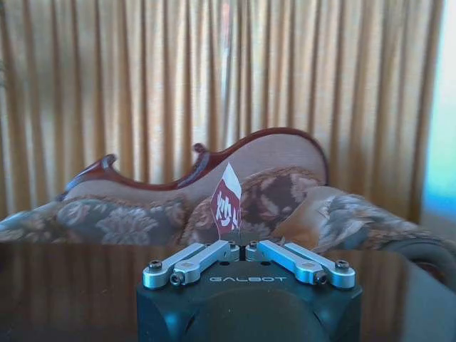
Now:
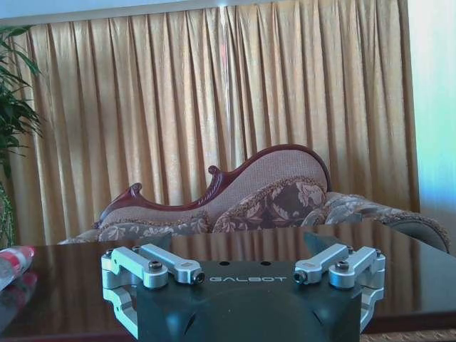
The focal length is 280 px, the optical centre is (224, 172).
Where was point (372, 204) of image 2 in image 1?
[377, 211]
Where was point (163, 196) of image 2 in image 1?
[143, 170]
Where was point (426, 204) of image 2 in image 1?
[429, 209]
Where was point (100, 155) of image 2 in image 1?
[75, 117]
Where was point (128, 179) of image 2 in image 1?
[105, 147]
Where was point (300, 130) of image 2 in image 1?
[302, 112]
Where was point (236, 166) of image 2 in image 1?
[226, 146]
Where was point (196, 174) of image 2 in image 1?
[181, 150]
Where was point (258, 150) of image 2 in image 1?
[252, 131]
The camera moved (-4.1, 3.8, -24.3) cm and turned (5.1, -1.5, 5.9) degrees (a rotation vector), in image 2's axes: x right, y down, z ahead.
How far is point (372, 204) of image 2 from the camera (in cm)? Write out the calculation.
In image 1: (377, 211)
Lens distortion: small
Without the rotation = (377, 211) rotated by (-5.1, 1.5, -5.9) degrees = (394, 221)
Parallax in x = 394 - 372 = 22 px
Pixels from centre = 394 - 224 = 170 px
Depth = (focal length · move right - pixels from centre · move ahead) / parallax = (280 · (-4.1) - 170 · (-24.3)) / 22 = (-1148 - (-4131)) / 22 = 2983 / 22 = 135.6 cm
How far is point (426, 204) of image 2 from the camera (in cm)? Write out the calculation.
In image 1: (429, 209)
Lens distortion: small
Without the rotation = (429, 209) rotated by (-5.1, 1.5, -5.9) degrees = (447, 213)
Parallax in x = 447 - 426 = 21 px
Pixels from centre = 447 - 224 = 223 px
Depth = (focal length · move right - pixels from centre · move ahead) / parallax = (280 · (-4.1) - 223 · (-24.3)) / 21 = (-1148 - (-5418.9)) / 21 = 4270.9 / 21 = 203.4 cm
